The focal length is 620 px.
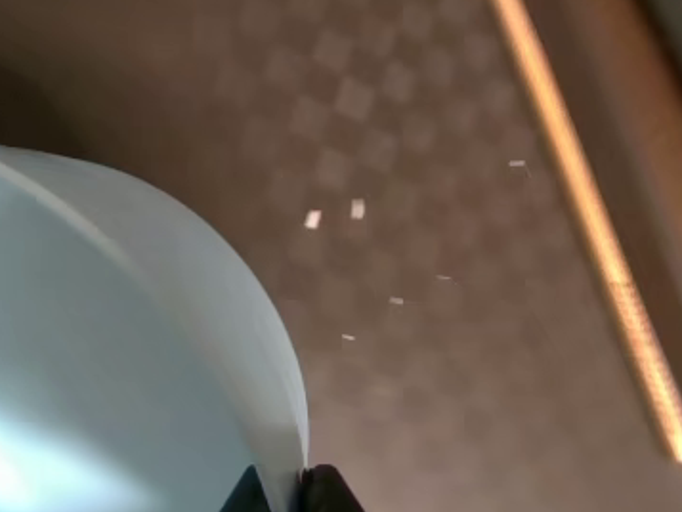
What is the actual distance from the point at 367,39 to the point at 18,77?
0.109 metres

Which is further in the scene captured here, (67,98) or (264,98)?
(264,98)

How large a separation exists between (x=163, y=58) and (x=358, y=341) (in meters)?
0.104

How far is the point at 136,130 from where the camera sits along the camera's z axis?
0.575 ft

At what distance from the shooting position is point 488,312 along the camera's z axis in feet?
0.709

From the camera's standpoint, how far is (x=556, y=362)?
225 mm

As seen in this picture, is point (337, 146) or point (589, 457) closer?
point (337, 146)

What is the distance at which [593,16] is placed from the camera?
253mm

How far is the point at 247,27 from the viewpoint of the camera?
0.631ft

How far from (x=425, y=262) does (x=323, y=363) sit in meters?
0.049

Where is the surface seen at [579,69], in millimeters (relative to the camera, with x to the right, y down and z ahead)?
(88, -69, 239)

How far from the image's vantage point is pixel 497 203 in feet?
0.730

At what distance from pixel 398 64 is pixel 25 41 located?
0.380 ft

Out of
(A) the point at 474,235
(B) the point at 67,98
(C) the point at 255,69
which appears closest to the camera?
(B) the point at 67,98

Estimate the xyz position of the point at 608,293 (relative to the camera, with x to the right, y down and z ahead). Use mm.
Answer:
(98, 14, 237)

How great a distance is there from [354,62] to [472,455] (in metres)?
0.135

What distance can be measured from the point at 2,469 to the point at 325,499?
87mm

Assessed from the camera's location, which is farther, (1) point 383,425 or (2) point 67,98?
(1) point 383,425

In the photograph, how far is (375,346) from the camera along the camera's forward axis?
7.79 inches

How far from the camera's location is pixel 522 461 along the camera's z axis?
0.705 ft

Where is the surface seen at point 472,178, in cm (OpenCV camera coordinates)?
(4.5, -2.6, 22.0)

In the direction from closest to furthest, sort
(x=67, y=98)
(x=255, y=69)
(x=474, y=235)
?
1. (x=67, y=98)
2. (x=255, y=69)
3. (x=474, y=235)

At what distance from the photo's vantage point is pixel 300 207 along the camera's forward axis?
193 mm
